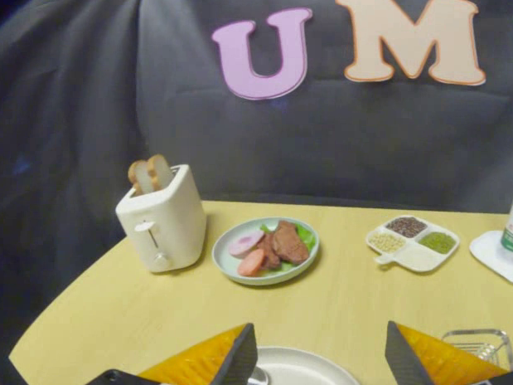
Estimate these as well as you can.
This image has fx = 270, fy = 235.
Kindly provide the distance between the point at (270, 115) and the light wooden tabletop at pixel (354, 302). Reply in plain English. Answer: A string stretched from the point at (270, 115) to the light wooden tabletop at pixel (354, 302) would measure 575 mm.
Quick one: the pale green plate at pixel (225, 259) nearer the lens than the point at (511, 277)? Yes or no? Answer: no
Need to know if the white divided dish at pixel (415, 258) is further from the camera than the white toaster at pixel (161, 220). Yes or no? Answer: no
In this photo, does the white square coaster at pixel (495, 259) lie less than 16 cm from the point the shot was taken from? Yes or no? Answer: no
